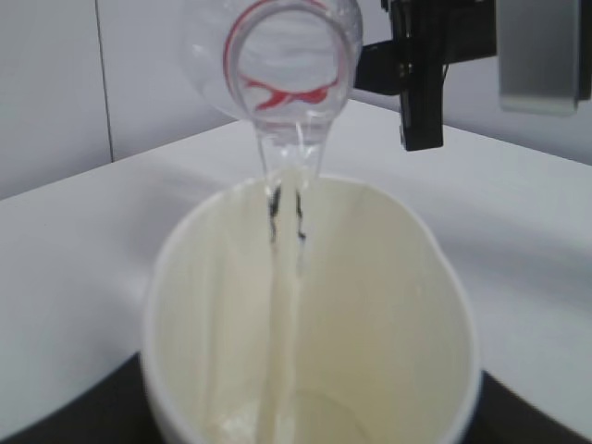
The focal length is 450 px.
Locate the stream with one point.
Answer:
(285, 278)

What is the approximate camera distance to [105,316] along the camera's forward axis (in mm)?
246

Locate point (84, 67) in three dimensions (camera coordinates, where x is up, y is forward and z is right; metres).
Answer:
(0.114, 0.373, -0.172)

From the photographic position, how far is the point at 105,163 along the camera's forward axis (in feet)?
1.389

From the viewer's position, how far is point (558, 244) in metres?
0.372

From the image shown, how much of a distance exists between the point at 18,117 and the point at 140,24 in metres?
0.133

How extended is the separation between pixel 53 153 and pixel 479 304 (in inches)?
13.52

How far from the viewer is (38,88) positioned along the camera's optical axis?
346 mm

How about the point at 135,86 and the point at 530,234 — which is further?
the point at 135,86

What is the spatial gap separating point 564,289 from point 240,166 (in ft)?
0.933

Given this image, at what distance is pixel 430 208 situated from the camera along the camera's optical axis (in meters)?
0.404

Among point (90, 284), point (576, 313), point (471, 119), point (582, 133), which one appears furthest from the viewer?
point (471, 119)

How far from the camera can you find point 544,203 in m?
0.439

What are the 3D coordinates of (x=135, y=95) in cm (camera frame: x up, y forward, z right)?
(10.3, 42.6, -15.0)

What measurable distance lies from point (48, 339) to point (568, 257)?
14.06 inches

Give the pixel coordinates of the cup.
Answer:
[370, 306]

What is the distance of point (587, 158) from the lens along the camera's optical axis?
0.566 metres

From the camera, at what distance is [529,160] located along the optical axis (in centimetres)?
54.7

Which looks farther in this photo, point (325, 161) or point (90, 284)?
point (325, 161)
